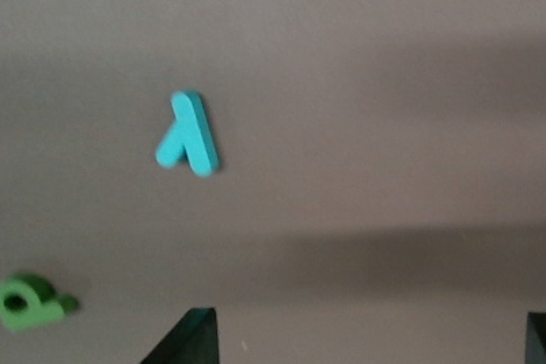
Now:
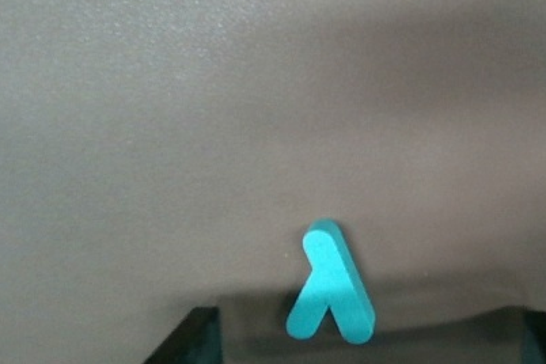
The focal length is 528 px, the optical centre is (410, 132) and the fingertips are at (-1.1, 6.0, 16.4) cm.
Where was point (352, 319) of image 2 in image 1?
[199, 159]
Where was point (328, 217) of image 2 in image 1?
[193, 88]
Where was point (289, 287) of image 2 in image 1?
[159, 128]
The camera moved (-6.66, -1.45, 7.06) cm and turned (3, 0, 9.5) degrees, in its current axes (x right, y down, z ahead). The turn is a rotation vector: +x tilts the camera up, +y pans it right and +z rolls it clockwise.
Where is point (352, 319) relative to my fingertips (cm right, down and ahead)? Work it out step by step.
Same point in image 1: (199, 159)
Lens distortion: small
With the camera's turn undone = (199, 159) rotated by (-3, 0, -9.5) degrees = (207, 221)
Shift in x = 207 - 352 = -145 px
Pixels from centre = 207 - 410 = -203 px
Depth = (focal length * move right - pixels from centre * move ahead) / shift = (528 * (-6.66) - (-203) * 7.06) / (-145) = (-3516.48 - (-1433.18)) / (-145) = -2083.3 / (-145) = 14.4 cm
Right of the camera = (x - centre x) * depth / focal length = (352 - 410) * 14.4 / 528 = -1.6 cm
Down from the camera = (y - centre y) * depth / focal length = (319 - 132) * 14.4 / 528 = 5.1 cm
Offset = (right, down, depth) - fingertips = (-1.6, 5.1, 14.4) - (-1.1, 6.0, 16.4) = (-0.5, -0.9, -2.0) cm
Is that point where the fingertips would close? maybe
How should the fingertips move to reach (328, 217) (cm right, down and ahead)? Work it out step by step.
Same point in image 1: (193, 88)
Lens distortion: small
With the camera's turn undone = (193, 88) rotated by (-3, 0, -9.5) degrees = (191, 152)
Shift in x = 191 - 328 = -137 px
Pixels from centre = 191 - 410 = -219 px
Depth = (focal length * move right - pixels from centre * move ahead) / shift = (528 * (-6.66) - (-219) * 7.06) / (-137) = (-3516.48 - (-1546.14)) / (-137) = -1970.34 / (-137) = 14.4 cm
Right of the camera = (x - centre x) * depth / focal length = (328 - 410) * 14.4 / 528 = -2.2 cm
Down from the camera = (y - centre y) * depth / focal length = (217 - 132) * 14.4 / 528 = 2.3 cm
Offset = (right, down, depth) - fingertips = (-2.2, 2.3, 14.4) - (-1.1, 6.0, 16.4) = (-1.1, -3.7, -2.0) cm
Is that point where the fingertips would close? no
